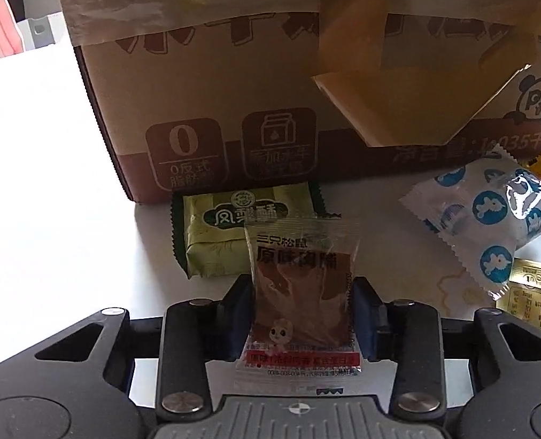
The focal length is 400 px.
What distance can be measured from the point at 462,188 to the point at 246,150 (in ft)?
0.34

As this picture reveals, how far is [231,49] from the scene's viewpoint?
14.9 cm

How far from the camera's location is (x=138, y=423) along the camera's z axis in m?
0.06

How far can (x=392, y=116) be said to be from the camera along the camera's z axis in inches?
5.20

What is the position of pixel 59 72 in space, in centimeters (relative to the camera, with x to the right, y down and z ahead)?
(-20.6, -13.7, 32.9)

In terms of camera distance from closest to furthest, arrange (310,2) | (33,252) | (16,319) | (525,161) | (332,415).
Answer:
(332,415) < (310,2) < (16,319) < (33,252) < (525,161)

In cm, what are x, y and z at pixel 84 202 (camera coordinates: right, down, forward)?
(-10.9, -0.8, 21.6)

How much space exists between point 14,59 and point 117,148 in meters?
0.34

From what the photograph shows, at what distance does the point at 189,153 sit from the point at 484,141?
0.16 metres

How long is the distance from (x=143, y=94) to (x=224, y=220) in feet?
0.22

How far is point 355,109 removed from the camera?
5.30 inches

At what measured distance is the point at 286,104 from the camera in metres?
0.17

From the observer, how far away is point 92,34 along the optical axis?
13.4 cm

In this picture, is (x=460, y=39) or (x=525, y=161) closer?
(x=460, y=39)

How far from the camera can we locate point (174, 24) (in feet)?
0.45

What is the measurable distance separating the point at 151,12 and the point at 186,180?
0.291 ft

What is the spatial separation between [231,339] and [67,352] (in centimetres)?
4.4

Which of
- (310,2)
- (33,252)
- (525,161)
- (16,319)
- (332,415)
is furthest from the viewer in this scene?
(525,161)

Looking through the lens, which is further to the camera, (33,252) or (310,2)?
(33,252)

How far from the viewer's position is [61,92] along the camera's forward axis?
0.991ft

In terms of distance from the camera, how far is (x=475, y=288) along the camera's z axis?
0.557 feet

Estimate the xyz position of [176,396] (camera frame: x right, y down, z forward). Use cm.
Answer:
(-1.8, 3.3, 6.7)

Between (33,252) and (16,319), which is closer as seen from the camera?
(16,319)
